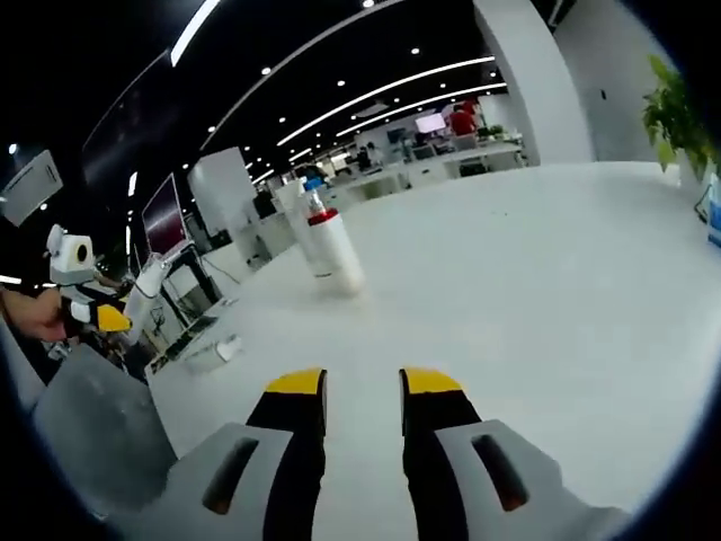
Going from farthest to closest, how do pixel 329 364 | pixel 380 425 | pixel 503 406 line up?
pixel 329 364 > pixel 380 425 > pixel 503 406

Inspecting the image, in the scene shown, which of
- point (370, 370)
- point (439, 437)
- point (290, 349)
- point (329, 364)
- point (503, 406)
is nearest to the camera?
point (439, 437)

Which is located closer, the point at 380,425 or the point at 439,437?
the point at 439,437

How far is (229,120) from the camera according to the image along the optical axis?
10.420 ft

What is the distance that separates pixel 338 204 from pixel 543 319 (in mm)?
2913

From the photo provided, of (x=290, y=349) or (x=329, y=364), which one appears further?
(x=290, y=349)

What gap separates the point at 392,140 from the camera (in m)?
5.191

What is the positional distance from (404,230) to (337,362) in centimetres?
38.8

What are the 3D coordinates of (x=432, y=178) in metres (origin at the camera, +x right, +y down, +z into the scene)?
(0.675, -0.860, 2.149)

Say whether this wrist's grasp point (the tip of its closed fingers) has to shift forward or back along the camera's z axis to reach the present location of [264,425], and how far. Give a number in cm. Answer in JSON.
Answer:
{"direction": "back", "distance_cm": 6.9}

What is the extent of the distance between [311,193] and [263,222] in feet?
12.436

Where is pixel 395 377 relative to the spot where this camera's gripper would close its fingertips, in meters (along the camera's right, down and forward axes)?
(0.019, 0.045, 0.072)

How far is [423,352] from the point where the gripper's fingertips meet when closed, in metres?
0.103

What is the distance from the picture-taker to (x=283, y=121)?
4.354 m

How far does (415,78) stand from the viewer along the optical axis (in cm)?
370.6

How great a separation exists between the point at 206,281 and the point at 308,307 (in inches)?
26.75

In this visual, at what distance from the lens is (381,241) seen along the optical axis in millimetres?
542

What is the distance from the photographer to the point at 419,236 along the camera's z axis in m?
0.489

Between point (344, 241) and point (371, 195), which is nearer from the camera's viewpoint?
point (344, 241)

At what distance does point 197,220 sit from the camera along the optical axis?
4.350 metres

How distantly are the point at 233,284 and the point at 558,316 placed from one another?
89.83 inches

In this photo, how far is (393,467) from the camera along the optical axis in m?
0.122

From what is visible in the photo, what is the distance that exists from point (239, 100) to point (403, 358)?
4.015 m

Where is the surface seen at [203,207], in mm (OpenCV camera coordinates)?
(-3358, -1241, 4110)

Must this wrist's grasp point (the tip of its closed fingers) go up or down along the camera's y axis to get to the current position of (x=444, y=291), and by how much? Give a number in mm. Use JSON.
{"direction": "up", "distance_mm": 24}

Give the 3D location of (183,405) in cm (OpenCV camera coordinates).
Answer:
(-26.5, 20.4, 23.1)

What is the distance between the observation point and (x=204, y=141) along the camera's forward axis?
132.19 inches
